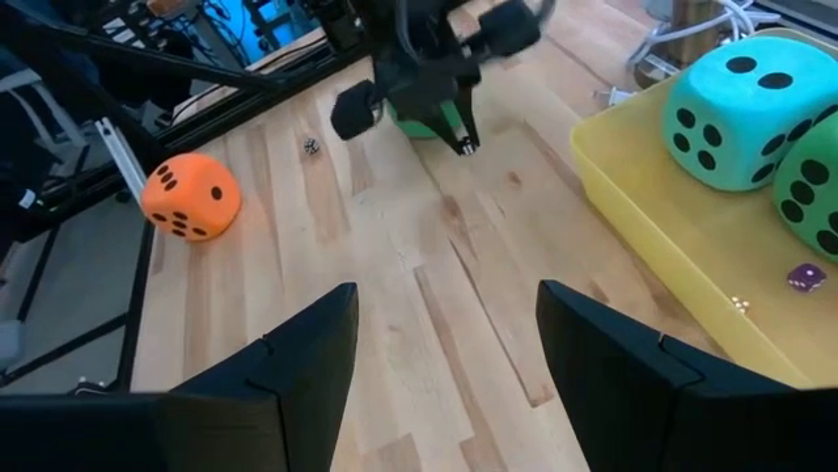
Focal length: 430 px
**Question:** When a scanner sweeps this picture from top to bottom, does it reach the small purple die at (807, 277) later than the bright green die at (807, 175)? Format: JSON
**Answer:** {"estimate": "yes"}

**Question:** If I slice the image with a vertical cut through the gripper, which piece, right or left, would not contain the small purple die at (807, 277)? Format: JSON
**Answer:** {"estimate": "left"}

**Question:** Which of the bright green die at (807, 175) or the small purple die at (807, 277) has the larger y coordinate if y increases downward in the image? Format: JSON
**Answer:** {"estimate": "the small purple die"}

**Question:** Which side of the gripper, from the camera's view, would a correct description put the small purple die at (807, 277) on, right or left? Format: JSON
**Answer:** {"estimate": "right"}

